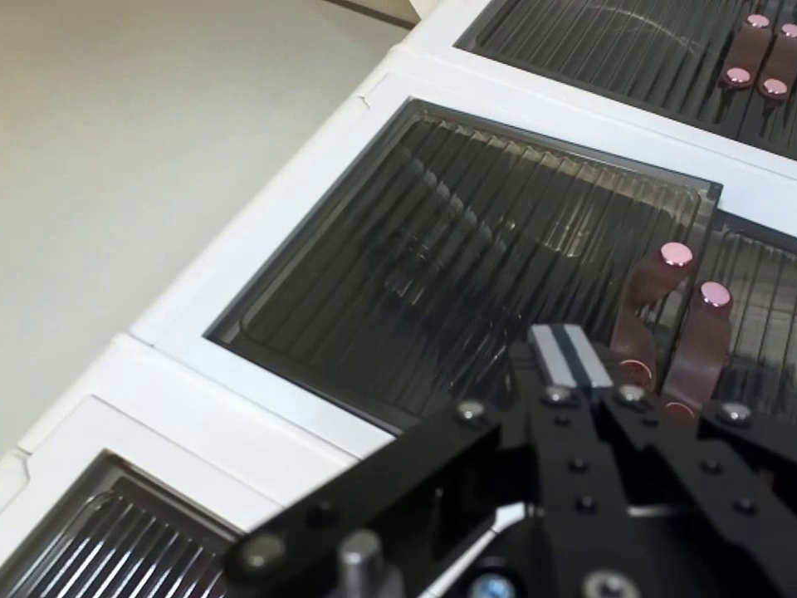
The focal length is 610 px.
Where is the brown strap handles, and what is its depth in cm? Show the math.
Position in the image: (694, 357)
Edges: (678, 341), (725, 356)
Apparent size = sqrt((725 - 678)**2 + (356 - 341)**2) = 49 px
True size ~ 2.1 cm
Depth = focal length * true size / apparent size = 610 * 2.1 / 49 = 26.1 cm
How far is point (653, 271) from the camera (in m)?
0.296
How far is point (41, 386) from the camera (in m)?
0.618
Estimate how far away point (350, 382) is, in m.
0.279
